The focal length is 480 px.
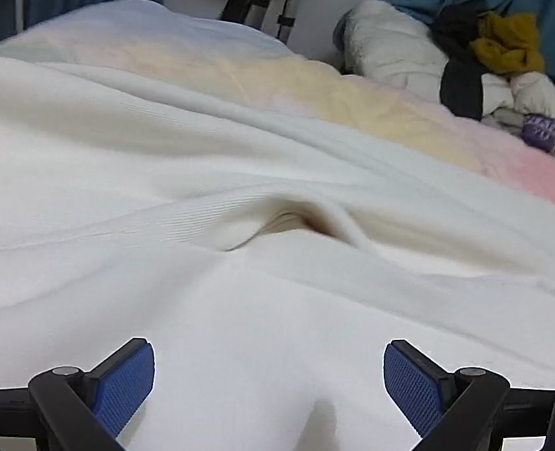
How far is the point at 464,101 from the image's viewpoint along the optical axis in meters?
1.13

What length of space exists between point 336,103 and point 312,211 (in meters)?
0.31

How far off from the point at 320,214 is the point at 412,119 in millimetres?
356

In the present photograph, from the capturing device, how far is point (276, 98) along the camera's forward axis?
0.55 meters

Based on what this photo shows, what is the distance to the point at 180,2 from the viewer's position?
1.77 m

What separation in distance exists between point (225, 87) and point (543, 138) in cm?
94.5

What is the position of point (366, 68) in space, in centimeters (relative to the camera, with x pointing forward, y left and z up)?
(116.0, -22.0, 38.8)

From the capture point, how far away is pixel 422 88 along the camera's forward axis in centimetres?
112.7

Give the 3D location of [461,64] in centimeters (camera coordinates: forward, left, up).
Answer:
(121.9, -49.9, 43.5)

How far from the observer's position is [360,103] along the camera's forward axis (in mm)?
609

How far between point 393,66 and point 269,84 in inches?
27.45

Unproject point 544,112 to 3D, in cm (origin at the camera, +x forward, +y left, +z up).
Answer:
(111.7, -69.1, 29.4)

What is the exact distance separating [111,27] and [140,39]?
0.05 metres

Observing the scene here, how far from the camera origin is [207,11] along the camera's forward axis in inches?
69.69

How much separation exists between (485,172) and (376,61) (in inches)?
26.32

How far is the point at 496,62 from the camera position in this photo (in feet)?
3.93

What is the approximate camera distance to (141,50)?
53.2cm

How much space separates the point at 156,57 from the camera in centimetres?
52.7
